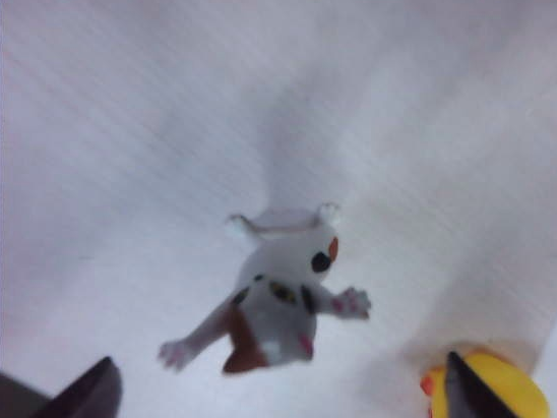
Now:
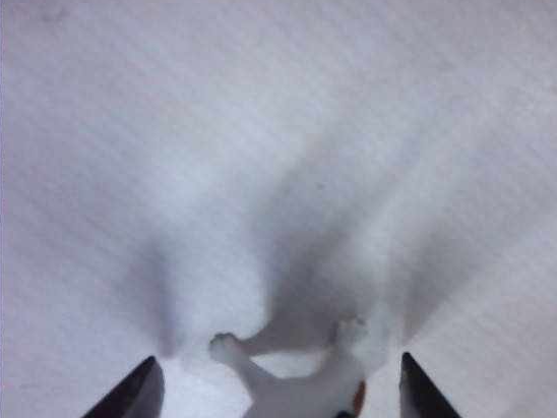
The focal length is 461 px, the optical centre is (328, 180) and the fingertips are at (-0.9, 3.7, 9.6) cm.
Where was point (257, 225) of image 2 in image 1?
[261, 128]
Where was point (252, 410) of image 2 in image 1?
[254, 254]
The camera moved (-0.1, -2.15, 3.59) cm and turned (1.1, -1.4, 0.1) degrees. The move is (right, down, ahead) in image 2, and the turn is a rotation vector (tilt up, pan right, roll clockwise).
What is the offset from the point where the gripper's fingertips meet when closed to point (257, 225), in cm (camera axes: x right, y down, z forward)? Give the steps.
Same point in image 1: (261, 128)
Lens distortion: small
Without the rotation = (261, 128) rotated by (-1.1, 1.4, -0.1) degrees = (273, 137)
Shift in y = 137 - 225 = -88 px
Pixels from centre = 137 - 180 = -43 px
Depth = (focal length * move down - pixels from centre * move ahead) / shift = (461 * (-2.15) - (-43) * 3.59) / (-88) = (-991.15 - (-154.37)) / (-88) = -836.78 / (-88) = 9.5 cm
Right of the camera = (x - centre x) * depth / focal length = (257 - 328) * 9.5 / 461 = -1.5 cm
Down from the camera = (y - centre y) * depth / focal length = (225 - 180) * 9.5 / 461 = 0.9 cm
Offset = (right, down, depth) - fingertips = (-1.5, 0.9, 9.5) - (-0.9, 3.7, 9.6) = (-0.6, -2.8, -0.1) cm
Is that point where the fingertips would close? no
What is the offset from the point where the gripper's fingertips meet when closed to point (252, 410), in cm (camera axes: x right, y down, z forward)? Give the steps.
Same point in image 1: (254, 254)
Lens distortion: small
Without the rotation = (254, 254) rotated by (-1.1, 1.4, -0.1) degrees = (265, 263)
Shift in y = 263 - 410 = -147 px
Pixels from centre = 263 - 180 = 83 px
Depth = (focal length * move down - pixels from centre * move ahead) / shift = (461 * (-2.15) - 83 * 3.59) / (-147) = (-991.15 - 297.97) / (-147) = -1289.12 / (-147) = 8.8 cm
Right of the camera = (x - centre x) * depth / focal length = (252 - 328) * 8.8 / 461 = -1.5 cm
Down from the camera = (y - centre y) * depth / focal length = (410 - 180) * 8.8 / 461 = 4.4 cm
Offset = (right, down, depth) - fingertips = (-1.5, 4.4, 8.8) - (-0.9, 3.7, 9.6) = (-0.6, 0.7, -0.8) cm
Is that point where the fingertips would close? yes
